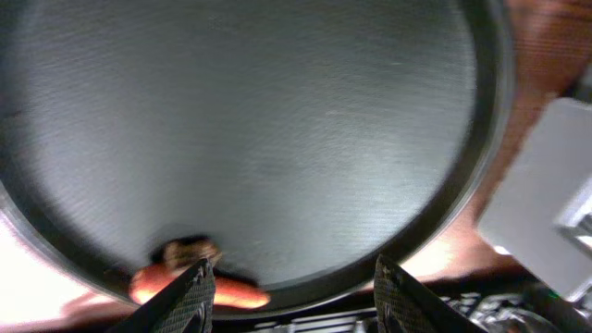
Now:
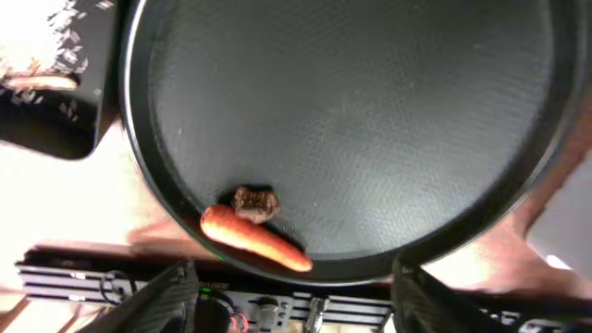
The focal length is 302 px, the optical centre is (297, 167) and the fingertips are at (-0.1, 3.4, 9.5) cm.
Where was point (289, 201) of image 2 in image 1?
[229, 244]
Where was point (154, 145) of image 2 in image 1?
[51, 224]
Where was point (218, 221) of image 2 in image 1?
[151, 285]
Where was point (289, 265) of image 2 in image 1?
[243, 305]
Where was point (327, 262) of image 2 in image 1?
[285, 289]
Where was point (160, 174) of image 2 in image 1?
[70, 250]
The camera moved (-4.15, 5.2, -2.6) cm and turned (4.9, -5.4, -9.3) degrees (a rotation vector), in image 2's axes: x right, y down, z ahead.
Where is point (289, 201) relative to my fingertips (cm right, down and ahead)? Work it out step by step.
Match in image 1: (229, 244)
Lens distortion: small
Without the rotation = (229, 244) rotated by (-4.9, 5.4, 9.3) degrees = (243, 260)
Shift in y = 260 − 201 = 59 px
Pixels from centre = 260 − 167 = 93 px
Depth = (focal length × move down − pixels from centre × move ahead) / shift = (302 × 5.2 − 93 × (-2.6)) / 59 = (1570.4 − (-241.8)) / 59 = 1812.2 / 59 = 30.7 cm
Right of the camera = (x − centre x) × depth / focal length = (289 − 297) × 30.7 / 302 = -0.8 cm
Down from the camera = (y − centre y) × depth / focal length = (201 − 167) × 30.7 / 302 = 3.5 cm
From the fingertips = (right, down, depth) − fingertips = (-0.8, 3.5, 30.7) − (-0.1, 3.4, 9.5) = (-0.7, 0.1, 21.2) cm
Is that point where the fingertips would close? no
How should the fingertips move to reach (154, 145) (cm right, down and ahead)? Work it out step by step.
Match in image 1: (51, 224)
Lens distortion: small
Without the rotation = (51, 224) rotated by (-4.9, 5.4, 9.3) degrees = (85, 210)
Shift in x = 85 − 154 = -69 px
Pixels from centre = 85 − 297 = -212 px
Depth = (focal length × move right − pixels from centre × move ahead) / shift = (302 × (-4.15) − (-212) × (-2.6)) / (-69) = (-1253.3 − 551.2) / (-69) = -1804.5 / (-69) = 26.2 cm
Right of the camera = (x − centre x) × depth / focal length = (154 − 297) × 26.2 / 302 = -12.4 cm
Down from the camera = (y − centre y) × depth / focal length = (145 − 167) × 26.2 / 302 = -1.9 cm
From the fingertips = (right, down, depth) − fingertips = (-12.4, -1.9, 26.2) − (-0.1, 3.4, 9.5) = (-12.3, -5.3, 16.7) cm
Is that point where the fingertips would close? no
